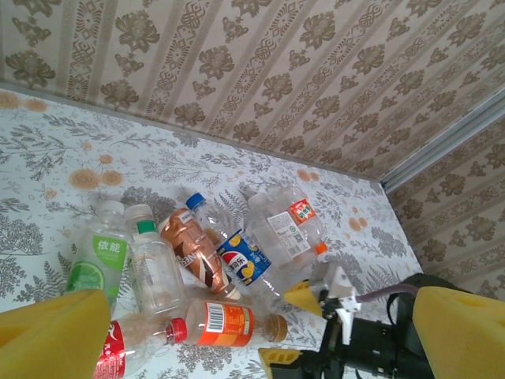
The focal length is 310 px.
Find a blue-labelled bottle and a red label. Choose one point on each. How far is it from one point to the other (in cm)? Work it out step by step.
Blue-labelled bottle: at (258, 272), depth ≈ 48.4 cm
Red label: at (230, 323), depth ≈ 40.7 cm
Gap in the image plane ≈ 6.0 cm
Depth gap = 48.4 - 40.7 = 7.7 cm
Total distance = √(gap in the image plane² + depth gap²) = √(6.0² + 7.7²) = 9.8 cm
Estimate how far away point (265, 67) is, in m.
0.596
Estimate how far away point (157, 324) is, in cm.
39.0
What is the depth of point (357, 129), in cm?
80.1
